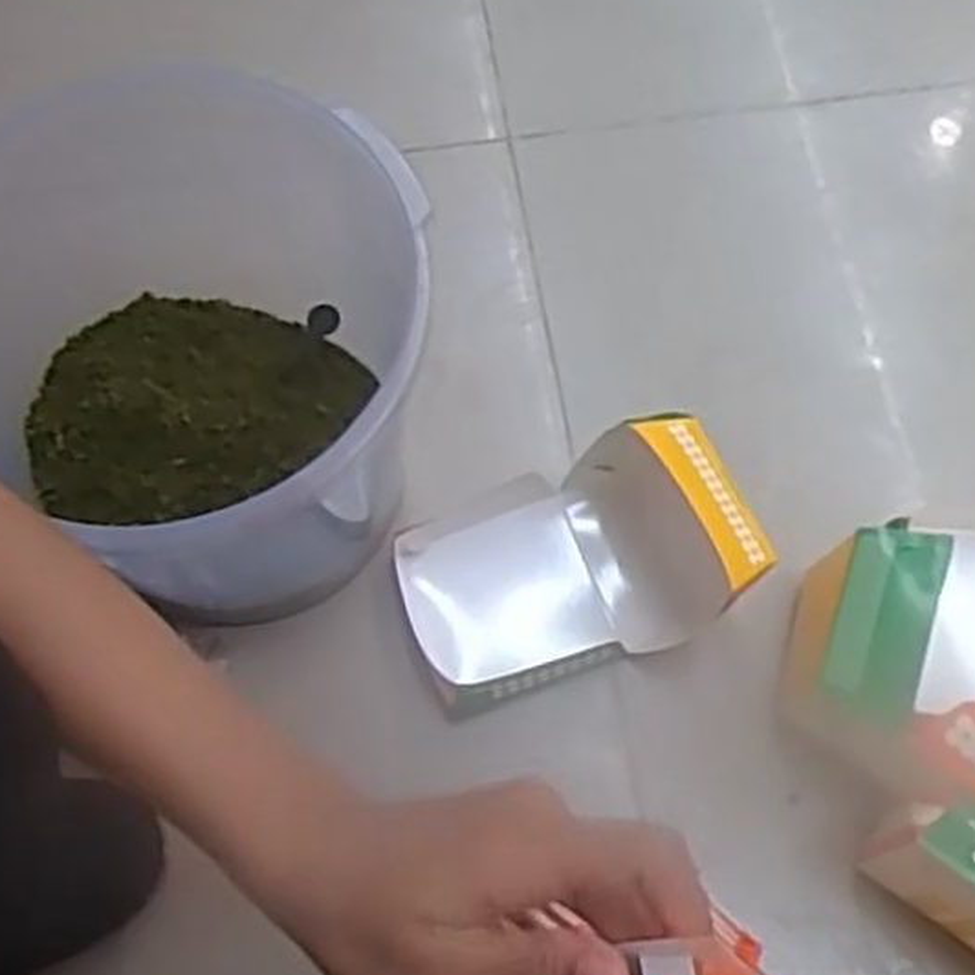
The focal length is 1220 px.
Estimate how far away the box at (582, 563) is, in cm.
68.8
